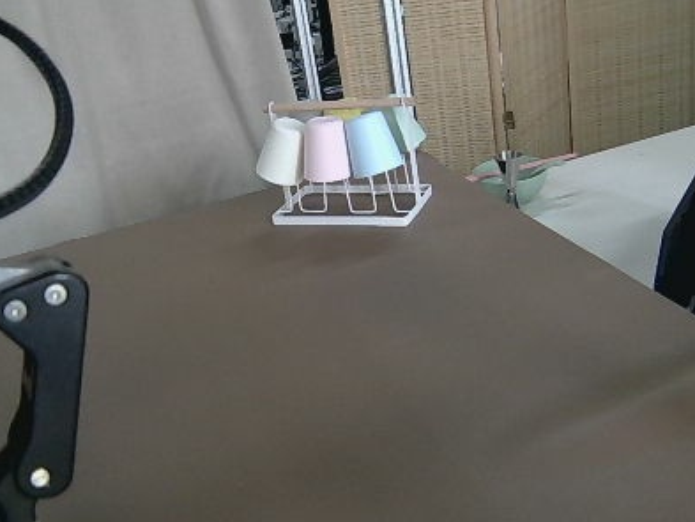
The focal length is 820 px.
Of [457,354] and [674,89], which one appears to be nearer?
[457,354]

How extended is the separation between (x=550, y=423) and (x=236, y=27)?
1419 mm

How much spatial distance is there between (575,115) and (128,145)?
1210mm

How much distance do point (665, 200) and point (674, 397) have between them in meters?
0.707

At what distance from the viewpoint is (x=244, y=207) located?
1.380 metres

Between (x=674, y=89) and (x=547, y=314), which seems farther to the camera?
(x=674, y=89)

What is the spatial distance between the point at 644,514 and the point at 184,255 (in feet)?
2.611

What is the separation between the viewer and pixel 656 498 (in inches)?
25.22

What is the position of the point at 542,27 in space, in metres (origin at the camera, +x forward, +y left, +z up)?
(2.096, -0.498, 0.599)

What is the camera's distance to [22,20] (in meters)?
1.790

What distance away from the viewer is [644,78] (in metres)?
2.284

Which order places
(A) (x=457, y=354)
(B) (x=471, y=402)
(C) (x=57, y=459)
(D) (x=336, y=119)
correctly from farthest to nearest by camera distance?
(D) (x=336, y=119) → (A) (x=457, y=354) → (B) (x=471, y=402) → (C) (x=57, y=459)

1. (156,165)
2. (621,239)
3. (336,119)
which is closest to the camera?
(336,119)

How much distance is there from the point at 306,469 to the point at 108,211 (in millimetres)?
1373

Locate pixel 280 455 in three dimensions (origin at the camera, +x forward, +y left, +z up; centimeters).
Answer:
(76.4, 6.3, -18.1)

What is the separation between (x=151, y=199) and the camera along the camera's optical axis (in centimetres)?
198.6

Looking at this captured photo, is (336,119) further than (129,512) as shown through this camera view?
Yes

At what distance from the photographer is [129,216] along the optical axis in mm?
1984

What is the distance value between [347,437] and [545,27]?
163.1 cm

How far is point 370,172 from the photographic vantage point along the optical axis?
117.0 centimetres

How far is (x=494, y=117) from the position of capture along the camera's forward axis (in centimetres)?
198.0

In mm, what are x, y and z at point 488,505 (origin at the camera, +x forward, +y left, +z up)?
(662, -114, -196)

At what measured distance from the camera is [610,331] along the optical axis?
862 millimetres
